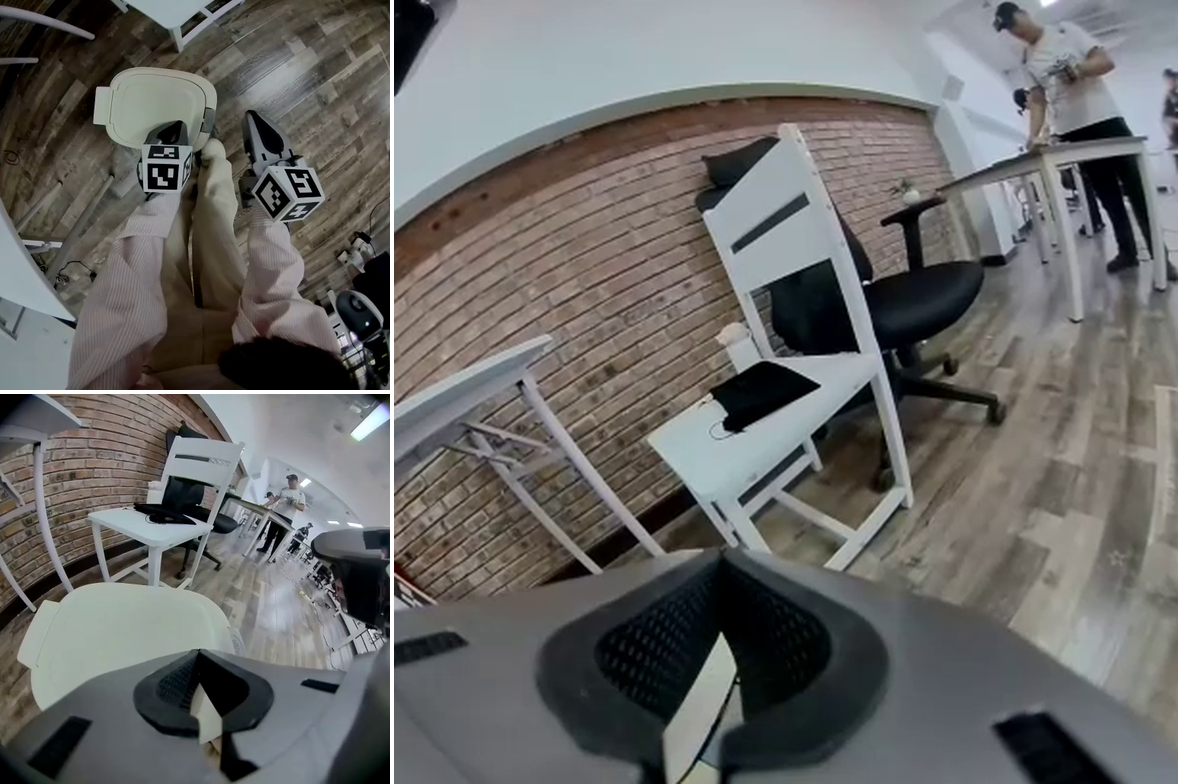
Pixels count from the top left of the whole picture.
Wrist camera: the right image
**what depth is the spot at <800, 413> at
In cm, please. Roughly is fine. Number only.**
43

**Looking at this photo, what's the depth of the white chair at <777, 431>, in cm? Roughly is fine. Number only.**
41

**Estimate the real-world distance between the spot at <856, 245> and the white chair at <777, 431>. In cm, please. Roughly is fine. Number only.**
88

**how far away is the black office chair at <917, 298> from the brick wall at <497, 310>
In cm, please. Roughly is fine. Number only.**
117

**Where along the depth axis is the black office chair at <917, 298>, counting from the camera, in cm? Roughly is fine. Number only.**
65

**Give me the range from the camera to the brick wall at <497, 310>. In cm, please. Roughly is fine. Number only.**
60

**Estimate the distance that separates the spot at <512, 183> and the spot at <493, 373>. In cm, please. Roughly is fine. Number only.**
79

